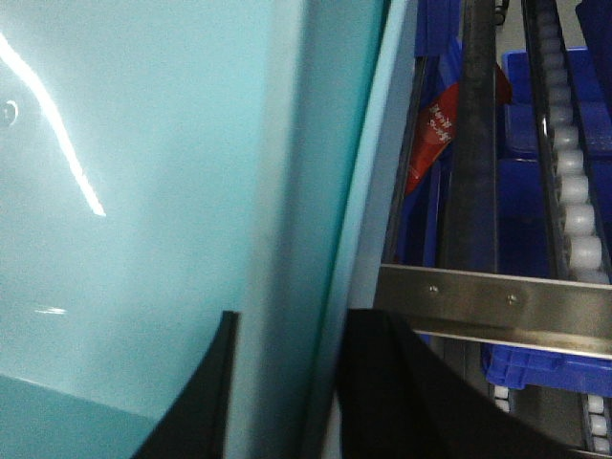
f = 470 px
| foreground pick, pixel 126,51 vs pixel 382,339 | Pixel 382,339 |
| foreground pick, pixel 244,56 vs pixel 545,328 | Pixel 244,56 |
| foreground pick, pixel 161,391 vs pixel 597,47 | Pixel 161,391 |
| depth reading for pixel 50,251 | 8 inches |
